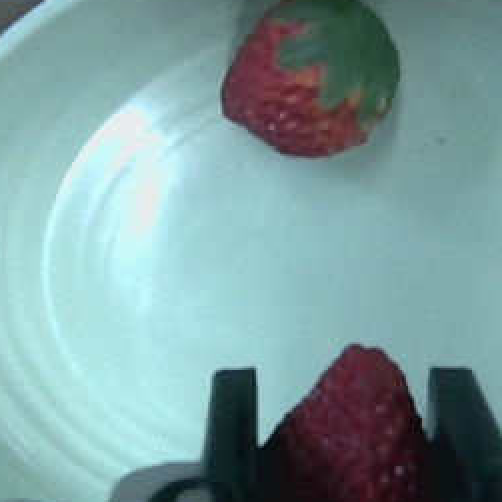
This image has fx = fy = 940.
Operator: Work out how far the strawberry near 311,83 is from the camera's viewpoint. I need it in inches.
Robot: approximately 6.4 inches
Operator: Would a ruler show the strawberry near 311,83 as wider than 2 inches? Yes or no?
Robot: no
